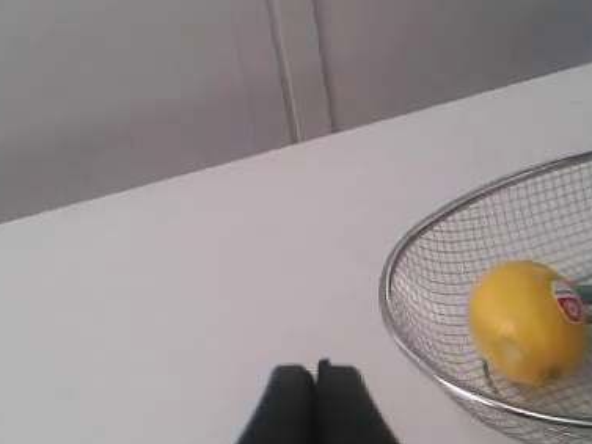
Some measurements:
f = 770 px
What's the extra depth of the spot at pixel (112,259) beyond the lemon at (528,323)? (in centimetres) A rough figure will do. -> The spot at pixel (112,259) is 22 cm farther back.
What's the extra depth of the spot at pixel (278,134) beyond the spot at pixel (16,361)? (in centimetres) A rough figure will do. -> The spot at pixel (278,134) is 46 cm farther back.
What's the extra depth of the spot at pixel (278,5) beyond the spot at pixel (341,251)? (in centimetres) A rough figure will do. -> The spot at pixel (278,5) is 34 cm farther back.
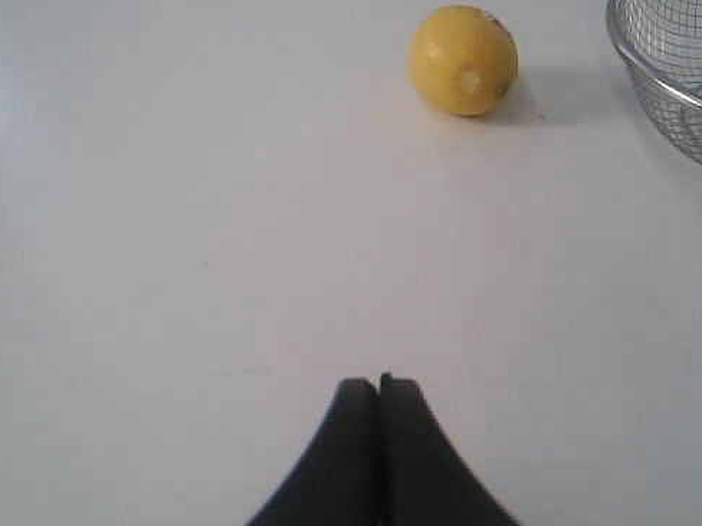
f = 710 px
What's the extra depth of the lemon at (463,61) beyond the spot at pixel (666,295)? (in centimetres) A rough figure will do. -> The lemon at (463,61) is 5 cm farther back.
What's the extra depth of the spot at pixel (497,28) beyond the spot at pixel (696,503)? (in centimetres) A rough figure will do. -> The spot at pixel (497,28) is 13 cm farther back.
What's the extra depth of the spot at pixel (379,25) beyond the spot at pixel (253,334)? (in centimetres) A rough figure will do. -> The spot at pixel (379,25) is 19 cm farther back.
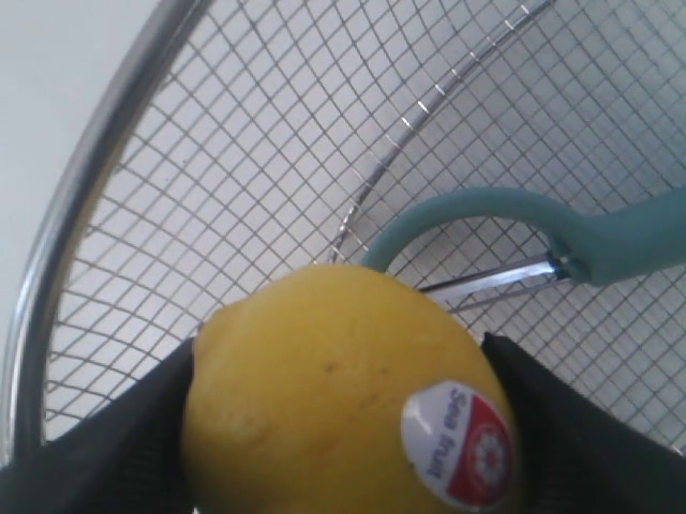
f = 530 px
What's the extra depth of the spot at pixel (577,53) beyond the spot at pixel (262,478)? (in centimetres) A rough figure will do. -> The spot at pixel (577,53) is 8 cm farther back.
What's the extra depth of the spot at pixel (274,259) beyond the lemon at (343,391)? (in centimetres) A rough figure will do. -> The spot at pixel (274,259) is 8 cm farther back.
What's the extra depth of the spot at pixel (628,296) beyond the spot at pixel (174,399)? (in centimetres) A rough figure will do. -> The spot at pixel (628,296) is 7 cm farther back.
